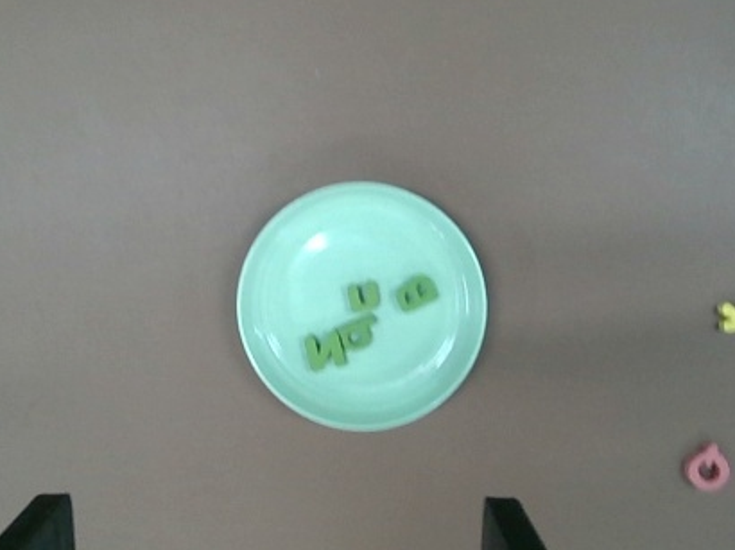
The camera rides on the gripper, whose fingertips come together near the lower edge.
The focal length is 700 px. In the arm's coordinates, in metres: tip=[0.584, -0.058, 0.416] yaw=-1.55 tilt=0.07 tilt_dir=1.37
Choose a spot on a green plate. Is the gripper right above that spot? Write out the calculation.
Green plate: pixel (361, 294)
Going straight down, the gripper lands at: (343, 312)
Error right in the picture ≈ 0.014 m
Error up in the picture ≈ 0.015 m
Picture right, in the arm's axes = (cos(yaw), sin(yaw)) = (cos(-1.55), sin(-1.55)) = (0.021, -1.000)
Picture up, in the arm's axes = (-sin(yaw), cos(yaw)) = (1.000, 0.021)
Move = error right × picture right + error up × picture up = 0.014 × (0.021, -1.000) + 0.015 × (1.000, 0.021) = (0.015, -0.014) m
Target = tip + move = (0.584, -0.058) + (0.015, -0.014) = (0.599, -0.072) m
Distance to move = √(0.015² + (-0.014)²) = 0.021 m
Lined up (within 0.02 m)? 0.021 ≥ 0.02, so no
